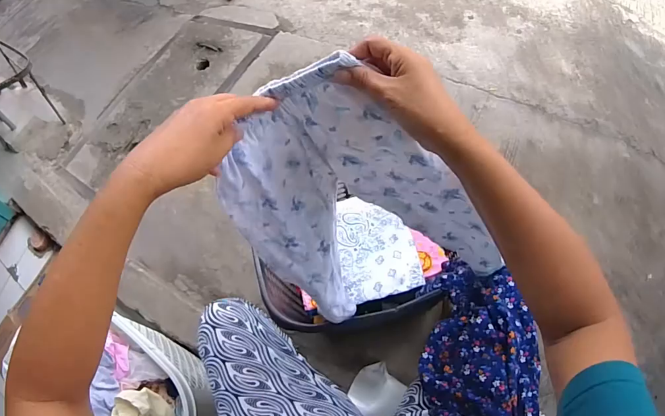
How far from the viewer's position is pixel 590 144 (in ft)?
3.97

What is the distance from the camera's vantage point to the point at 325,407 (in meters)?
0.52

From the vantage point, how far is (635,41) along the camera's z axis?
4.752 ft

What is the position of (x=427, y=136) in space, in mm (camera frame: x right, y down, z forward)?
(77, -56, 316)

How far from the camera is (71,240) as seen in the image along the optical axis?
0.812ft

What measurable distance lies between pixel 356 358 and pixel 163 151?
0.86 metres

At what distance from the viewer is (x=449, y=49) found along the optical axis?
1.47 meters

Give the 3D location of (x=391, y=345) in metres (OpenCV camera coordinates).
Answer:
(0.156, 0.355, 1.002)

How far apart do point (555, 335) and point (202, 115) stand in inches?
13.37

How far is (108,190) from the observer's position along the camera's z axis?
25.6 cm

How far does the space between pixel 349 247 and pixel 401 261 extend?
0.12 m

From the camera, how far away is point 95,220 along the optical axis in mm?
252

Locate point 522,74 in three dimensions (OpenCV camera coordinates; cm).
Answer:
(73.1, -48.1, 135.7)

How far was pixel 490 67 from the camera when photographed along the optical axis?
1400 millimetres

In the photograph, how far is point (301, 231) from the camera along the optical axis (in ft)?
1.64
